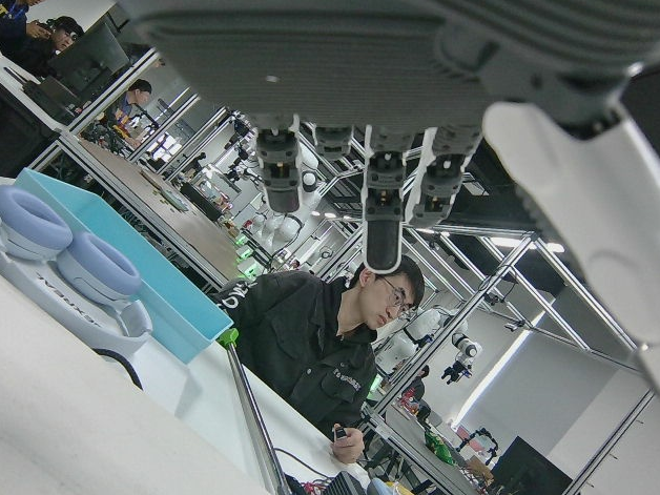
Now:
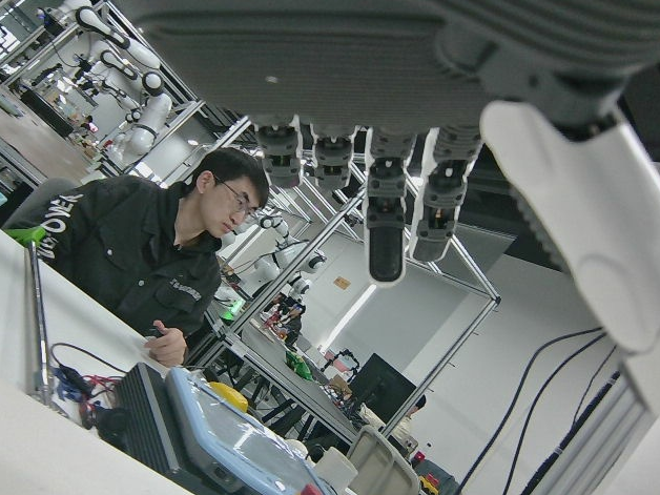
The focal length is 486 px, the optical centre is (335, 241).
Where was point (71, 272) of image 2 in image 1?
[252, 364]
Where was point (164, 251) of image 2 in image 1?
[328, 342]
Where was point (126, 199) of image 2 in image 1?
[295, 291]
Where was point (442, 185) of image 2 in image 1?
moved
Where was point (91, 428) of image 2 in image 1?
out of view
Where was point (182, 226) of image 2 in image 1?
[343, 318]
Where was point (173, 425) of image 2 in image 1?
out of view
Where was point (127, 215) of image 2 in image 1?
[298, 311]
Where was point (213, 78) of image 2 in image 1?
on the gripper
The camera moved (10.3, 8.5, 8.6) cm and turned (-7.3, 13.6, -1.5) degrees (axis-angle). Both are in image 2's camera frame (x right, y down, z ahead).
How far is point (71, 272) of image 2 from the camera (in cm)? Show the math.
Same point in image 1: (252, 364)
Lens distortion: small
With the camera's turn undone = (252, 364) rotated by (7.3, -13.6, 1.5) degrees = (127, 302)
Parallax in x = 127 - 71 = 56 px
Pixels from centre = 127 - 335 = -208 px
Depth = (focal length * move right - pixels from centre * move ahead) / parallax = (486 * 10.3 - (-208) * 8.6) / 56 = (5005.8 - (-1788.8)) / 56 = 6794.6 / 56 = 121.3 cm
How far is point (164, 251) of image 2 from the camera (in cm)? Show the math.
Same point in image 1: (328, 342)
Lens distortion: small
With the camera's turn undone = (328, 342) rotated by (7.3, -13.6, 1.5) degrees = (209, 279)
Parallax in x = 209 - 164 = 45 px
Pixels from centre = 209 - 335 = -126 px
Depth = (focal length * move right - pixels from centre * move ahead) / parallax = (486 * 10.3 - (-126) * 8.6) / 45 = (5005.8 - (-1083.6)) / 45 = 6089.4 / 45 = 135.3 cm
